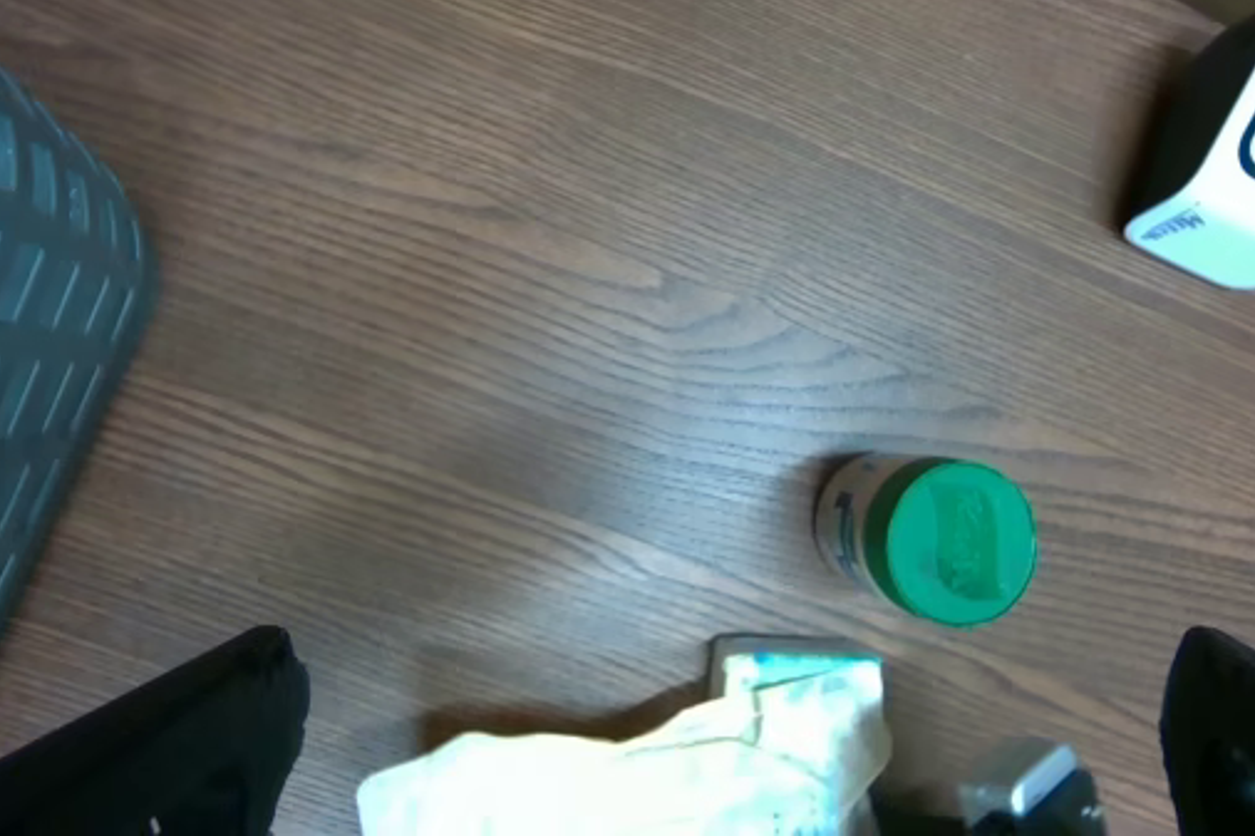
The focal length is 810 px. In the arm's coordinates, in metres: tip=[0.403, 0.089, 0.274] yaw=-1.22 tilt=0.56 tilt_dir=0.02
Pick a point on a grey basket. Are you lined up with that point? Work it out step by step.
Grey basket: pixel (26, 249)
Going straight down, the gripper lands at: (568, 507)
Gap right in the picture ≈ -0.158 m
Gap up in the picture ≈ 0.079 m
Picture right, in the arm's axes = (cos(yaw), sin(yaw)) = (cos(-1.22), sin(-1.22)) = (0.344, -0.939)
Picture up, in the arm's axes = (-sin(yaw), cos(yaw)) = (0.939, 0.344)
Move = gap right × picture right + gap up × picture up = -0.158 × (0.344, -0.939) + 0.079 × (0.939, 0.344) = (0.020, 0.176) m
Goal = tip + move = (0.403, 0.089) + (0.020, 0.176) = (0.423, 0.265) m
Length of the move = √(0.020² + 0.176²) = 0.177 m
Lined up (within 0.02 m)? 0.177 ≥ 0.02, so no
